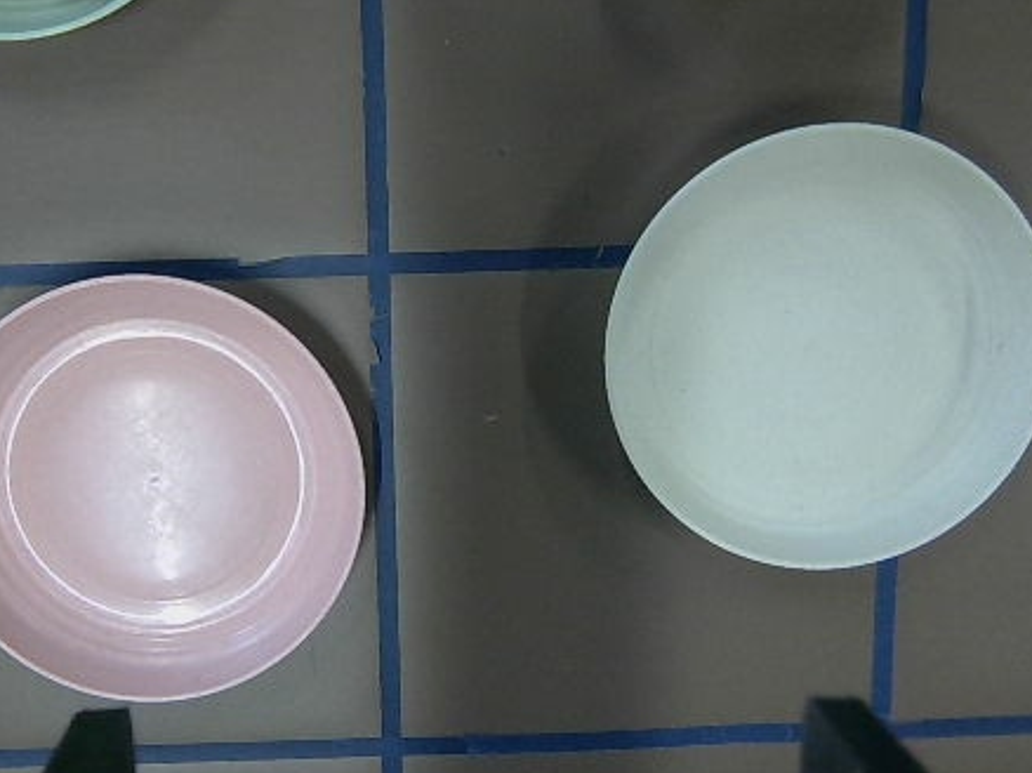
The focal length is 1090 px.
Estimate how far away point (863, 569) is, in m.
0.53
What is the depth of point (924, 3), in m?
0.49
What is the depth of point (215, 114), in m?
0.49
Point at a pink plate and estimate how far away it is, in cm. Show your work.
Location: (147, 467)
Endpoints: (49, 674), (236, 301)
Size in pixels = sqrt((236 - 49)^2 + (674 - 301)^2) = 417 px
Physical size: about 20.7 cm
Depth = focal length * physical size / size in pixels = 1090 * 20.7 / 417 = 54.1 cm
